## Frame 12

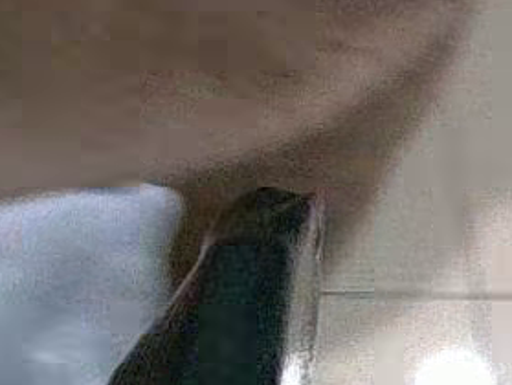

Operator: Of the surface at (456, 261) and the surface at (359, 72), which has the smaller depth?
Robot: the surface at (359, 72)
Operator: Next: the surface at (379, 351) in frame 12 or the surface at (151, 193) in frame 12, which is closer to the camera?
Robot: the surface at (151, 193) in frame 12
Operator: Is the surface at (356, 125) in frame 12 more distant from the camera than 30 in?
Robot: no
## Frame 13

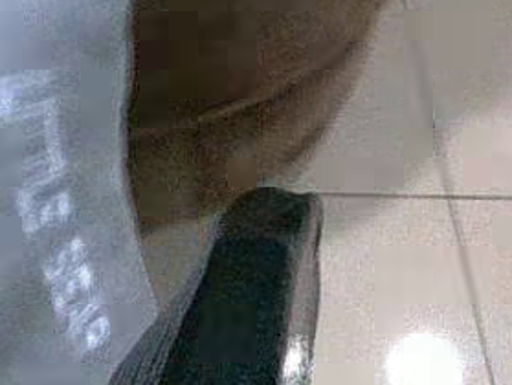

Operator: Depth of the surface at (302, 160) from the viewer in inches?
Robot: 30.2 in
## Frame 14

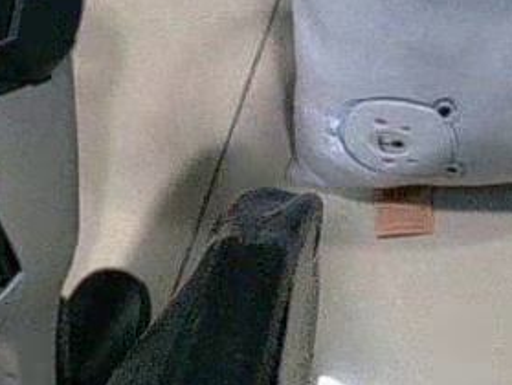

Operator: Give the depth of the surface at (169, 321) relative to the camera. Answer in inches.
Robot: 2.8 in
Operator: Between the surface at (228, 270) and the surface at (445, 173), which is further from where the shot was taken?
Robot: the surface at (445, 173)
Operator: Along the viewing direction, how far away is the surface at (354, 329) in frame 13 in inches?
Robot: 26.1 in
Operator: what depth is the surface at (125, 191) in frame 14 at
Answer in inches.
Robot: 24.7 in
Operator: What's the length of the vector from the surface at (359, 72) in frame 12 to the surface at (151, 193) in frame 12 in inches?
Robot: 6.2 in
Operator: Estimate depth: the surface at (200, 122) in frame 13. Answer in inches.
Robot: 20.5 in
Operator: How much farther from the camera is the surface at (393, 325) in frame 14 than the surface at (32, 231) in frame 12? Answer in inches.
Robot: 6.4 in
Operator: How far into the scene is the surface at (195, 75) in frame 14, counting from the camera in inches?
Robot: 25.8 in
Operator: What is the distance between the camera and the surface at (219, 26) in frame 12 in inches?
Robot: 16.4 in
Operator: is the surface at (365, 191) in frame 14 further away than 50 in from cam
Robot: no
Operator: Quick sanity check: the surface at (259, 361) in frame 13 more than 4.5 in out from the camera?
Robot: no
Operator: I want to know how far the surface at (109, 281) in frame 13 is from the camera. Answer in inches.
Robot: 15.4 in
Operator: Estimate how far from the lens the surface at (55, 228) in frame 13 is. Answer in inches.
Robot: 14.1 in
